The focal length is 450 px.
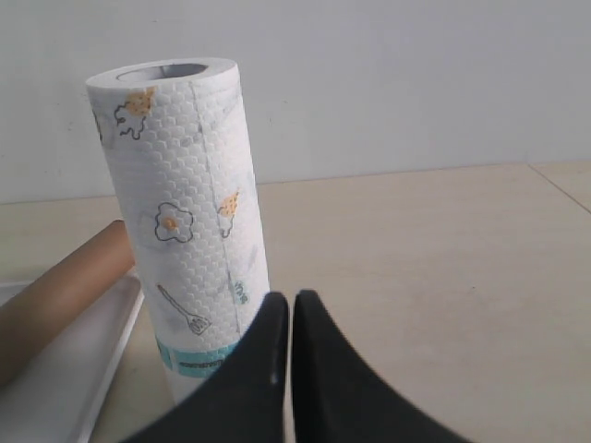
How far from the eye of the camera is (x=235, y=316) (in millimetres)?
279

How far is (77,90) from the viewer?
0.639 m

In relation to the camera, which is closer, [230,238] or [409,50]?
[230,238]

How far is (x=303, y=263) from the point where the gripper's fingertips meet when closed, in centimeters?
38.9

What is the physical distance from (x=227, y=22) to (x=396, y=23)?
221mm

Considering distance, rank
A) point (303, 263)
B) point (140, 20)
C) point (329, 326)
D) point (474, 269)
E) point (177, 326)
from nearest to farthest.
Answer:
point (329, 326) < point (177, 326) < point (474, 269) < point (303, 263) < point (140, 20)

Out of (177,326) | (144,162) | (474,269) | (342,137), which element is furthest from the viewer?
(342,137)

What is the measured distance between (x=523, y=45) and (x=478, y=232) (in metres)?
0.274

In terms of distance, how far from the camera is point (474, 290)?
44.3cm

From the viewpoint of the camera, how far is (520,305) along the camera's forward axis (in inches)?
16.48

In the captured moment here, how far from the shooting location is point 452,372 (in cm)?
35.6

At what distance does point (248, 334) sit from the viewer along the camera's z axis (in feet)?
0.301

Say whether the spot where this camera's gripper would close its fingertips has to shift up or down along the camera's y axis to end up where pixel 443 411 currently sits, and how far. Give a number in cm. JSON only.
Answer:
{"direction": "down", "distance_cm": 11.7}

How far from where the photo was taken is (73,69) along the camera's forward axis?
62.5 cm

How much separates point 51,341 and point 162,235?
23.0 cm

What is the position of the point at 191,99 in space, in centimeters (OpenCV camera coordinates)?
(-5.0, -5.0, 22.3)

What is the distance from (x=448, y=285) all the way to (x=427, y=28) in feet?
1.144

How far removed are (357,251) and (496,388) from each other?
0.692 ft

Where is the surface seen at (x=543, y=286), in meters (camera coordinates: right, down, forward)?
(0.239, 0.081, 0.440)

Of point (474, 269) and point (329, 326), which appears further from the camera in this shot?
point (474, 269)

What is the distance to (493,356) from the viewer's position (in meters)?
0.367

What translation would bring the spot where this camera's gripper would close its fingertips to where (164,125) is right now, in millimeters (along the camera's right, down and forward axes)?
(-62, -69, 102)

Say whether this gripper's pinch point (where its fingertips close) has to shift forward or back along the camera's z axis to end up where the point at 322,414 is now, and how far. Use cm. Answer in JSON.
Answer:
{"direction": "back", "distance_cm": 5.4}

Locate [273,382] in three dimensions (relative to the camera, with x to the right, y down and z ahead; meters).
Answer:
(-0.003, 0.030, 0.075)

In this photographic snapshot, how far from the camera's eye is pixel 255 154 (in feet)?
2.265
